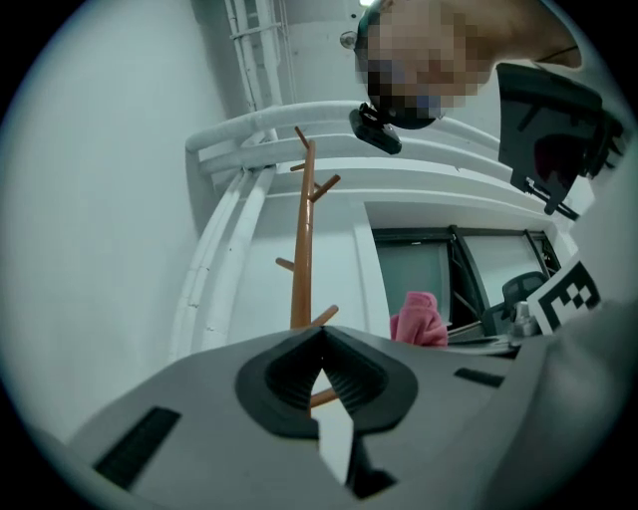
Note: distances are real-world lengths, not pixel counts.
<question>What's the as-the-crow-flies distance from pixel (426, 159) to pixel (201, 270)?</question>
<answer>Roughly 1286 mm.</answer>
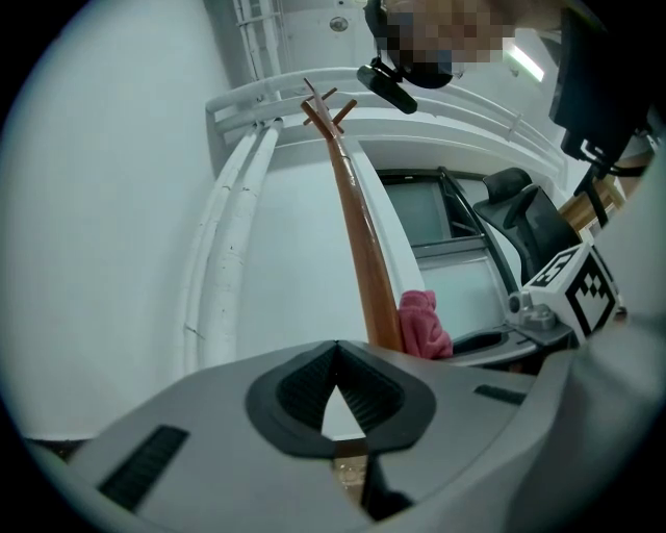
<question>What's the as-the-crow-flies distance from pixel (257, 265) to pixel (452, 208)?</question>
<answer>Roughly 1488 mm.</answer>
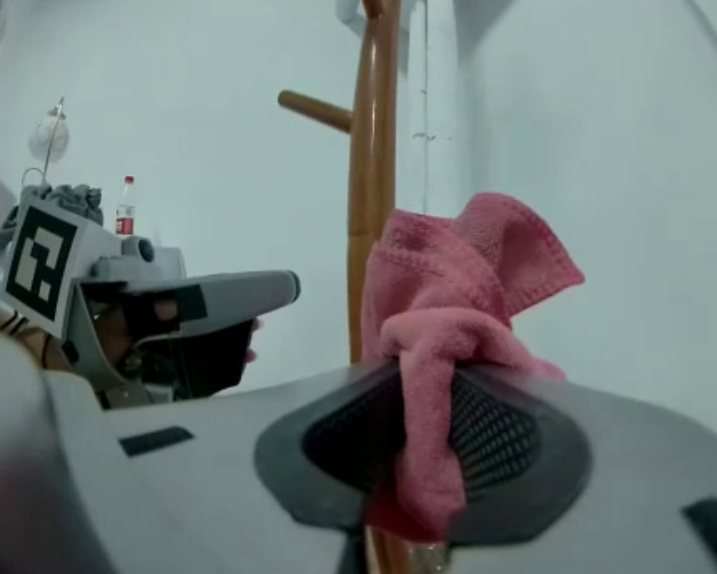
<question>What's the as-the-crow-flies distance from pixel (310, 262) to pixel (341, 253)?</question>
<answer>Roughly 118 mm.</answer>
